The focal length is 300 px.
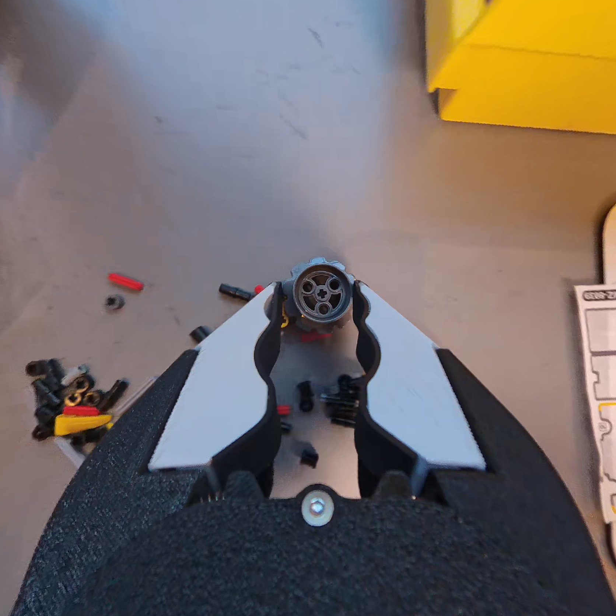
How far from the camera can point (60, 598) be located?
0.04 meters

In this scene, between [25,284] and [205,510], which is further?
[25,284]

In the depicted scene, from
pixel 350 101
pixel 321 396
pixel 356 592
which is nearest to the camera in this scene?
pixel 356 592

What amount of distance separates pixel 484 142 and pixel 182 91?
17.8cm

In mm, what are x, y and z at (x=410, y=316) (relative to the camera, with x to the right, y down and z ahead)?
(59, 5, 164)

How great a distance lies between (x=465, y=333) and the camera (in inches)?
6.44

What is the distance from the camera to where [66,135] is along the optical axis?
0.17 m

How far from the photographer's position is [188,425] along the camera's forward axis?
71 millimetres

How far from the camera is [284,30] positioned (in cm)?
17.9

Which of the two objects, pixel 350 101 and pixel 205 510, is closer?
pixel 205 510

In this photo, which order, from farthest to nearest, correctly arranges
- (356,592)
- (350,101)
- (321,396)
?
(350,101) > (321,396) > (356,592)

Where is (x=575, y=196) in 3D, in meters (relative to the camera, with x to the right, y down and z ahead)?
(0.164, -0.067, 0.175)

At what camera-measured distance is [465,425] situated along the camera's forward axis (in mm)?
68

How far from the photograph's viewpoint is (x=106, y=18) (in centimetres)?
17.6

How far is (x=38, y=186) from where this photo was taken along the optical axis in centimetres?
16.4

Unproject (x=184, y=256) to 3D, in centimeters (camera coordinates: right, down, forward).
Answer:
(-6.5, -2.7, 16.3)

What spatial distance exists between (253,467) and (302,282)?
96mm

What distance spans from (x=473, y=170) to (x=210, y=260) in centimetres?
16.1

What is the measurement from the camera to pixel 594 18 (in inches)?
4.30

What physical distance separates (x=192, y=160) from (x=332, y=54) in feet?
0.34

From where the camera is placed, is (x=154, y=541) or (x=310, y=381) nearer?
(x=154, y=541)

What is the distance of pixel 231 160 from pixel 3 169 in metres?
0.12

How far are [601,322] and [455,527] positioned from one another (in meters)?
0.19
